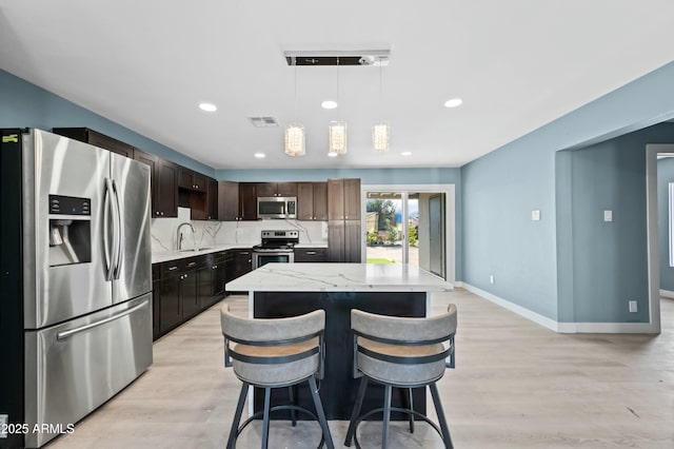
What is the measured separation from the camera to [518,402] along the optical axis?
7.15 feet

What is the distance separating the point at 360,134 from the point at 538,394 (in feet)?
10.3

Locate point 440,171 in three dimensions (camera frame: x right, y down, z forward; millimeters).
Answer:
(2075, -1064, 6090)

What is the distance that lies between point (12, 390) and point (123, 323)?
657 mm

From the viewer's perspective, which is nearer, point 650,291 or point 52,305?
point 52,305

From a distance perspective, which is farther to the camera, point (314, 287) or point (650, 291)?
point (650, 291)

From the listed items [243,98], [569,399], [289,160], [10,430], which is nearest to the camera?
[10,430]

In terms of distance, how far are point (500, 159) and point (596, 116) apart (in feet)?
5.69

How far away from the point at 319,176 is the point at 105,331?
178 inches

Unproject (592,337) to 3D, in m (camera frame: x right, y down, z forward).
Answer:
(2.79, 1.24, 3.32)

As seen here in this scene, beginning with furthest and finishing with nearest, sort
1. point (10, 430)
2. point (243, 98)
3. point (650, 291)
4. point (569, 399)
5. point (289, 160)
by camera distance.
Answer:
1. point (289, 160)
2. point (650, 291)
3. point (243, 98)
4. point (569, 399)
5. point (10, 430)

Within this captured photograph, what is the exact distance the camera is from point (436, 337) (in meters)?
1.44

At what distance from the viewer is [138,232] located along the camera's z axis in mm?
2441

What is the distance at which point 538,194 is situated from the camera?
379cm

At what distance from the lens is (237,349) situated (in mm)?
1533

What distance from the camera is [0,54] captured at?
205 centimetres

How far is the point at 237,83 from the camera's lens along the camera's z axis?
2523 millimetres

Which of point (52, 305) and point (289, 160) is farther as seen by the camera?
point (289, 160)

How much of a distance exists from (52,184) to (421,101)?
2.85 metres

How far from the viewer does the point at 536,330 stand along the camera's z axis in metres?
3.57

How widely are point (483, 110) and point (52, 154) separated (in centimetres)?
352

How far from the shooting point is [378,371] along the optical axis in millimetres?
1478

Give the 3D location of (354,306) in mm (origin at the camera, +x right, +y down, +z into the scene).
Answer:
(112, 527, 1965)
